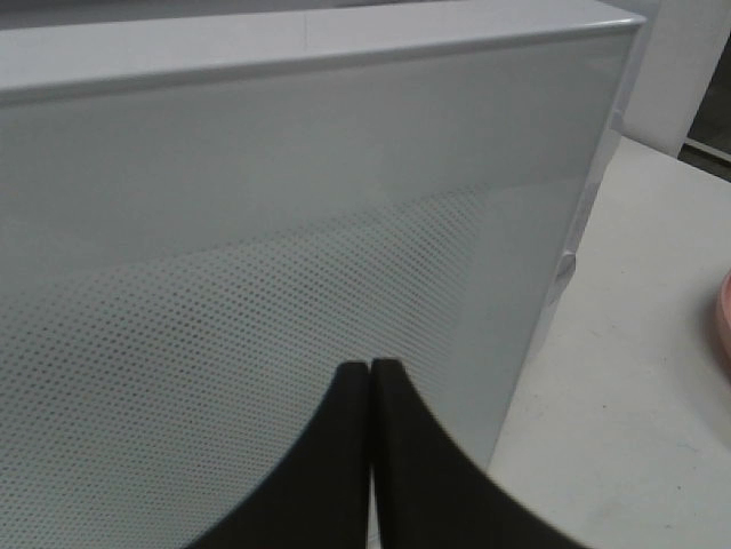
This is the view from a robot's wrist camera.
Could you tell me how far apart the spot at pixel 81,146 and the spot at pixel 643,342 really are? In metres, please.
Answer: It comes to 0.420 m.
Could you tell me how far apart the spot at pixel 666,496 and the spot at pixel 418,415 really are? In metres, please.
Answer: It comes to 0.305 m.
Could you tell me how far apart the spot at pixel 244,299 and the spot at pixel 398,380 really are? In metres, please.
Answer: It comes to 0.052 m.
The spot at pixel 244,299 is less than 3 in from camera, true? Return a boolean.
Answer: False
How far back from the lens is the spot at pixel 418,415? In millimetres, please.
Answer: 93 mm, roughly.
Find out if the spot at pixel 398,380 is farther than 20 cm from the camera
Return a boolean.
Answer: False
